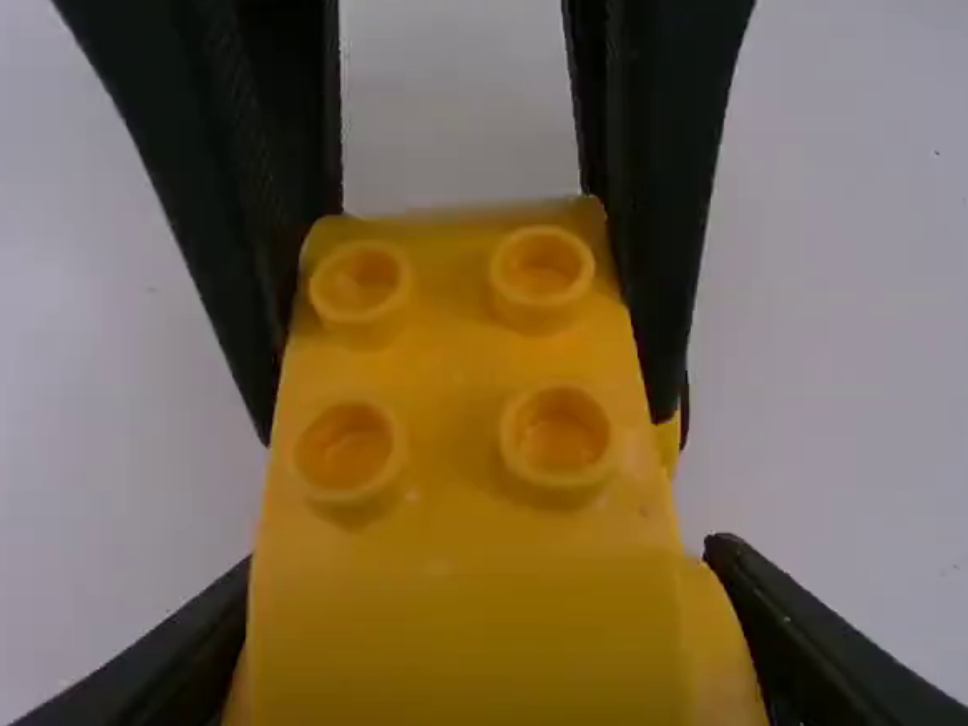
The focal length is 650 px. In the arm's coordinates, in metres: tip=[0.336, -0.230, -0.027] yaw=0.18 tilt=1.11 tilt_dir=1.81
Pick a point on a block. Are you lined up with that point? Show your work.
Block: at (452, 381)
Going straight down, the gripper lands at: (502, 572)
Offset right in the picture ≈ -0.001 m
Offset up in the picture ≈ 0.006 m
Picture right, in the arm's axes = (cos(yaw), sin(yaw)) = (cos(0.18), sin(0.18)) = (0.984, 0.179)
Picture up, in the arm's axes = (-sin(yaw), cos(yaw)) = (-0.179, 0.984)
Move = offset right × picture right + offset up × picture up = -0.001 × (0.984, 0.179) + 0.006 × (-0.179, 0.984) = (-0.002, 0.006) m
New position = tip + move = (0.336, -0.230) + (-0.002, 0.006) = (0.334, -0.224) m
Length of the move = √((-0.002)² + 0.006²) = 0.006 m
Lined up (within 0.02 m)? 0.006 < 0.02, so yes
